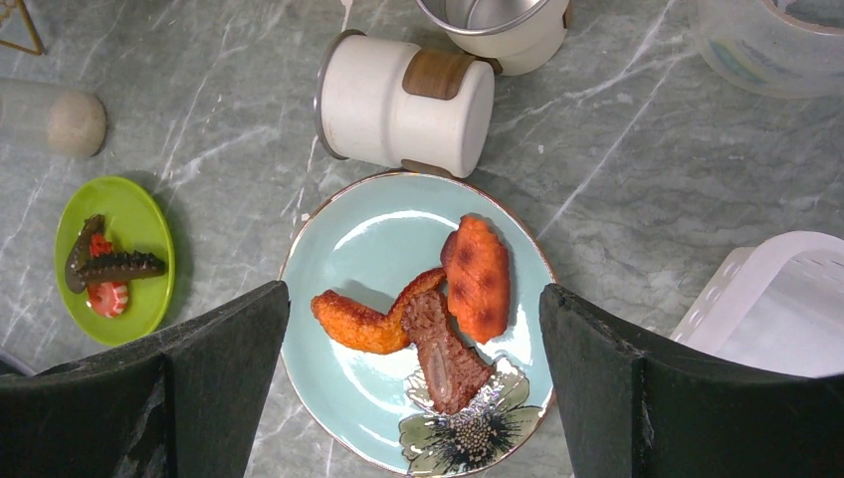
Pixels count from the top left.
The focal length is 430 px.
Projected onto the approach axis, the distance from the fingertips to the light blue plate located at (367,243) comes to 11cm.
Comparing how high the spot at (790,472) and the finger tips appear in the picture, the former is lower.
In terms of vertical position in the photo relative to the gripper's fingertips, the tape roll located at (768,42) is further up.
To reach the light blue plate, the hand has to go left.
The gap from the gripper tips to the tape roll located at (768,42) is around 19cm.
